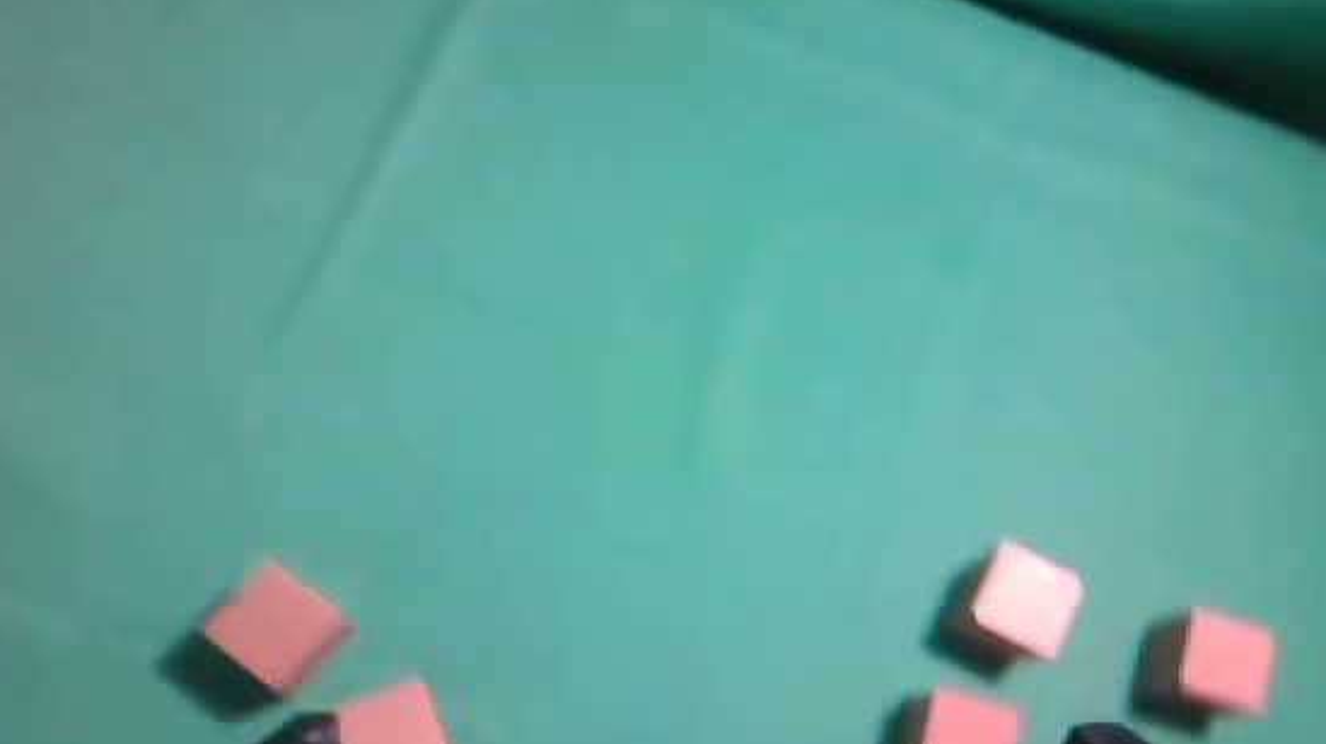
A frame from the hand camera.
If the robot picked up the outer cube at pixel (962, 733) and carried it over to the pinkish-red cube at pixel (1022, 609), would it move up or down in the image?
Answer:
up
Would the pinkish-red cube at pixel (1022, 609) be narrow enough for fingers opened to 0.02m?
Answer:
nope
